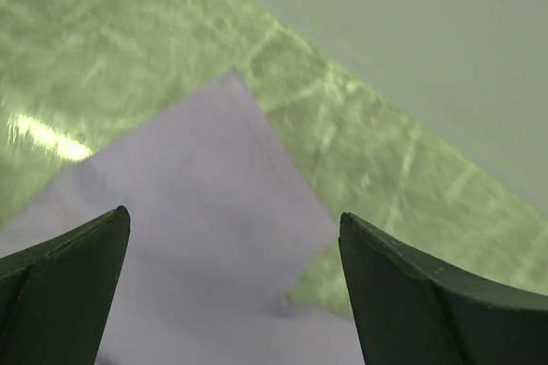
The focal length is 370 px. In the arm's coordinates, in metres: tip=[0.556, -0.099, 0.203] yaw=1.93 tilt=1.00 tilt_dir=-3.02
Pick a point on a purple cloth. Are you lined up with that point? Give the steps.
Purple cloth: at (228, 227)
Spot straight below the gripper: (169, 209)
Offset right in the image ≈ 0.053 m
Offset up in the image ≈ -0.016 m
Image right, in the arm's axes = (cos(yaw), sin(yaw)) = (cos(1.93), sin(1.93)) = (-0.352, 0.936)
Image up, in the arm's axes = (-sin(yaw), cos(yaw)) = (-0.936, -0.352)
Move = offset right × image right + offset up × image up = 0.053 × (-0.352, 0.936) + (-0.016) × (-0.936, -0.352) = (-0.004, 0.055) m
Goal = tip + move = (0.556, -0.099) + (-0.004, 0.055) = (0.552, -0.044) m
Length of the move = √((-0.004)² + 0.055²) = 0.055 m
Lined up (within 0.02 m)? 0.055 ≥ 0.02, so no
